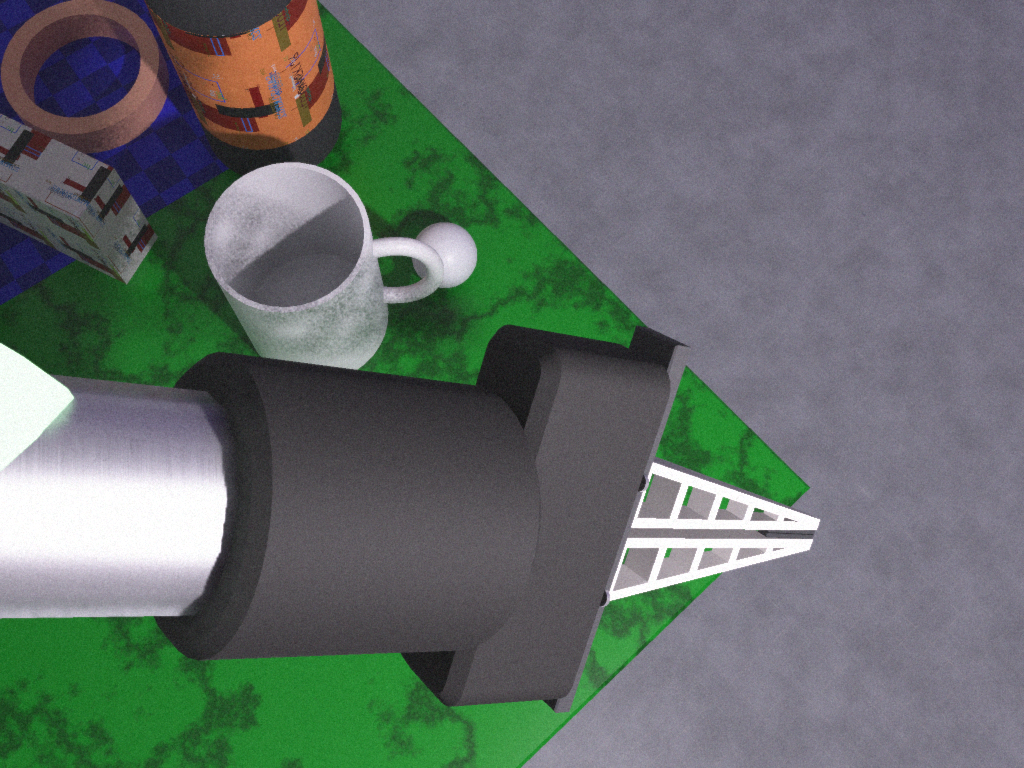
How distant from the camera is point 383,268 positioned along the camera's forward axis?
720mm

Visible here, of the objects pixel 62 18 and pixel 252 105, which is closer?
pixel 252 105

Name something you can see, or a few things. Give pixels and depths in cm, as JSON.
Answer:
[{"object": "ball", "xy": [451, 252], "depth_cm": 68.3}]

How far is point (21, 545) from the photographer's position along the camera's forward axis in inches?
8.14

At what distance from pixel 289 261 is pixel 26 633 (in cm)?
26.3

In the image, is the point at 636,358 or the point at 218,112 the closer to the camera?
the point at 636,358

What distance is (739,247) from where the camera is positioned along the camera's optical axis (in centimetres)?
168.3

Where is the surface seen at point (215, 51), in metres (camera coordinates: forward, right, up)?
(0.603, -0.155, 0.173)

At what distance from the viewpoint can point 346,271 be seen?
715 millimetres

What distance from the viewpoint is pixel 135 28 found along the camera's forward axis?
74.3 cm

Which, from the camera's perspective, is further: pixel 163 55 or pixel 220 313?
pixel 163 55

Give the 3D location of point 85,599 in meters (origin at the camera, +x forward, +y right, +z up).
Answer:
(0.221, -0.082, -0.041)

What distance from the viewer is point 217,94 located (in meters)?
0.644

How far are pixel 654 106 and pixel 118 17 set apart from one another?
3.701 ft

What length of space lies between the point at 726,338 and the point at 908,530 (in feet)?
1.174

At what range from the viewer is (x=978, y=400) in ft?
5.303

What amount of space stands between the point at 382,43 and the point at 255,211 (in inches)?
47.89

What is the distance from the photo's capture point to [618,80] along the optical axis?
5.796 ft
